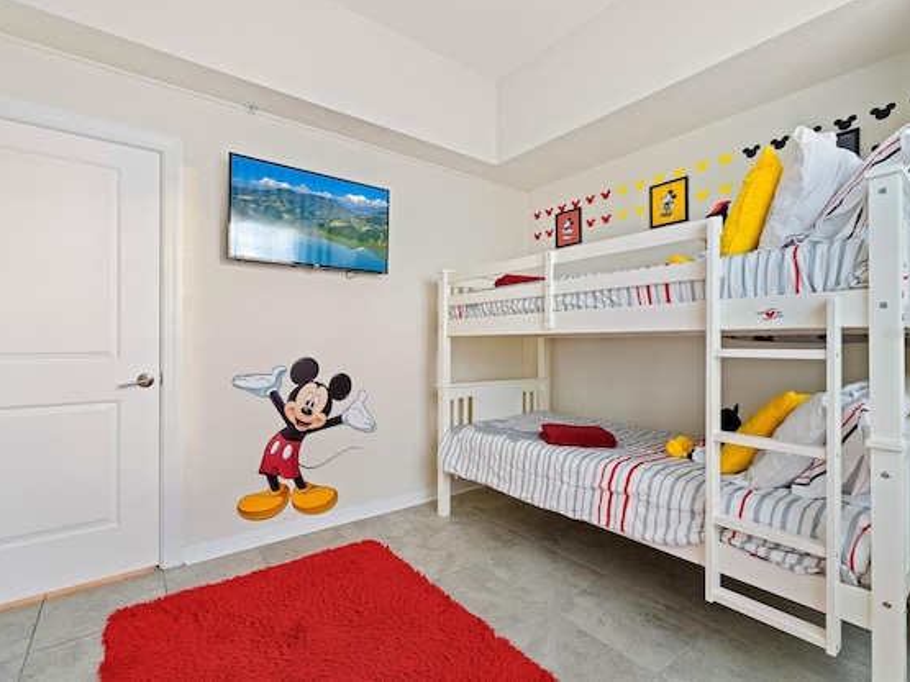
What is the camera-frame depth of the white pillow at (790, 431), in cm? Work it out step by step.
Edge pixels: (825, 394), (748, 484)
Real span parallel to the image plane: about 39.1 cm
Apparent span = sqrt((825 - 748)^2 + (484 - 394)^2) = 118 px
Focal length: about 460 px
Depth = focal length * real span / apparent span = 460 * 39.1 / 118 = 152.4 cm
